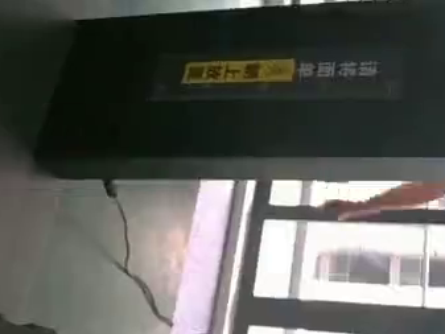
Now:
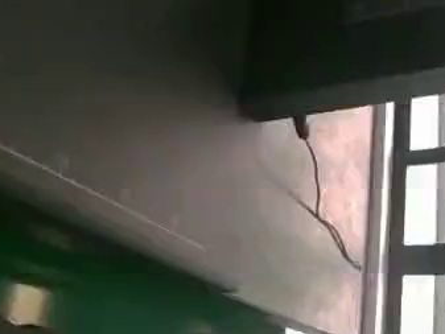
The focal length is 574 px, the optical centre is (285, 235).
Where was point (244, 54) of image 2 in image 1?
[51, 114]
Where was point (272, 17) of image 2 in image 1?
[84, 82]
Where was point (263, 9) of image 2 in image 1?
[76, 73]
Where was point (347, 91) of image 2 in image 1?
[144, 166]
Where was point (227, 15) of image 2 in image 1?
[34, 74]
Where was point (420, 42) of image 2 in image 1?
[210, 131]
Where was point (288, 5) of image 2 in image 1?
[100, 74]
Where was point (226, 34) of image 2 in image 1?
[30, 93]
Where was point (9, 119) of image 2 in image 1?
out of view
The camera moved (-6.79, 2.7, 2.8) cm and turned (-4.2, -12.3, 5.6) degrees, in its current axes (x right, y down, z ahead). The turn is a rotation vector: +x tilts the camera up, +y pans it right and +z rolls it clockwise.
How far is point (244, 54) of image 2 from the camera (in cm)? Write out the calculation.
Match in image 1: (51, 114)
Lens distortion: small
Without the rotation = (51, 114) rotated by (4.2, 12.3, -5.6) degrees = (170, 95)
Parallax in x = 170 − 244 = -74 px
Pixels from centre = 170 − 285 = -115 px
Depth = (focal length × move right − pixels from centre × move ahead) ÷ parallax = (574 × (-6.79) − (-115) × 2.8) ÷ (-74) = (-3897.46 − (-322)) ÷ (-74) = -3575.46 ÷ (-74) = 48.3 cm
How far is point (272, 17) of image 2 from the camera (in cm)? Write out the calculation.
Match in image 1: (84, 82)
Lens distortion: small
Without the rotation = (84, 82) rotated by (4.2, 12.3, -5.6) degrees = (196, 59)
Parallax in x = 196 − 272 = -76 px
Pixels from centre = 196 − 285 = -89 px
Depth = (focal length × move right − pixels from centre × move ahead) ÷ parallax = (574 × (-6.79) − (-89) × 2.8) ÷ (-76) = (-3897.46 − (-249.2)) ÷ (-76) = -3648.26 ÷ (-76) = 48.0 cm
